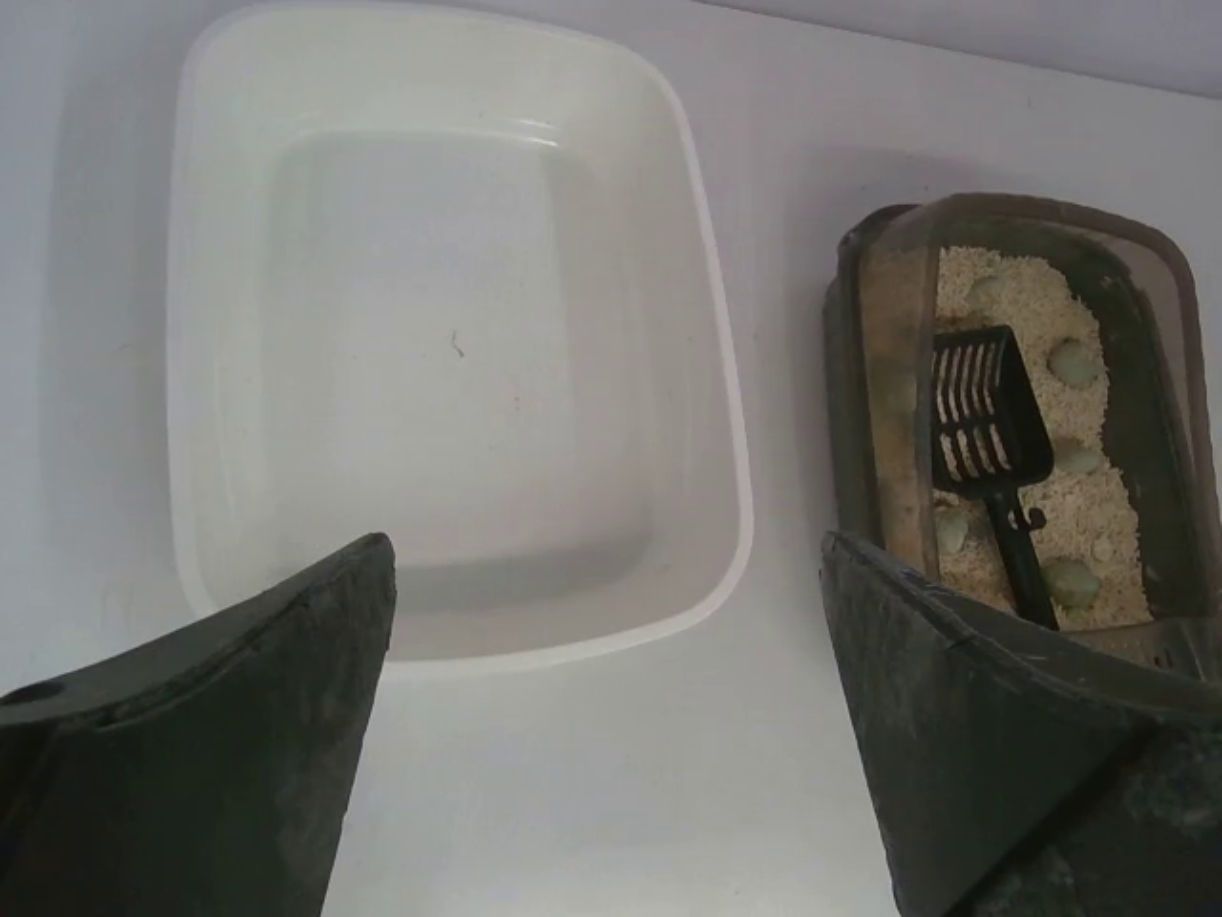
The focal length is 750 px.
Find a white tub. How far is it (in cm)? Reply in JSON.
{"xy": [451, 329], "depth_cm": 45.3}
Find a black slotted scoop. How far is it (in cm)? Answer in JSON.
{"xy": [990, 438], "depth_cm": 51.8}
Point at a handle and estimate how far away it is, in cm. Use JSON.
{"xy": [1012, 526], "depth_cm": 50.5}
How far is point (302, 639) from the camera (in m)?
0.10
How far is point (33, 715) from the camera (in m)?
0.06
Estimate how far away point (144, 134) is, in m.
0.43
